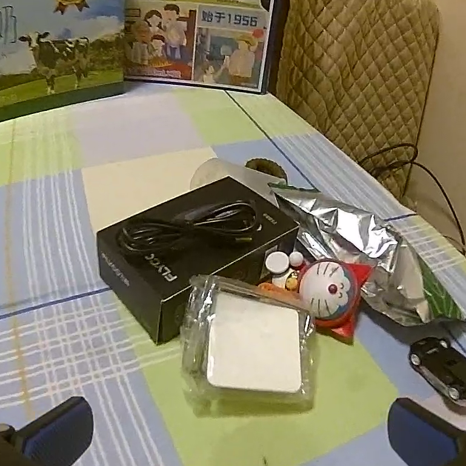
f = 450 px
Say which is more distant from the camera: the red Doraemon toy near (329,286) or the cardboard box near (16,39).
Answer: The cardboard box is further away.
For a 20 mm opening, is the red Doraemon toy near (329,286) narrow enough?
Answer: No.
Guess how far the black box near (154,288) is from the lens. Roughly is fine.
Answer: Looks like 27 cm.
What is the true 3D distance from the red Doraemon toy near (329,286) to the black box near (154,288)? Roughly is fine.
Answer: Just about 11 cm.
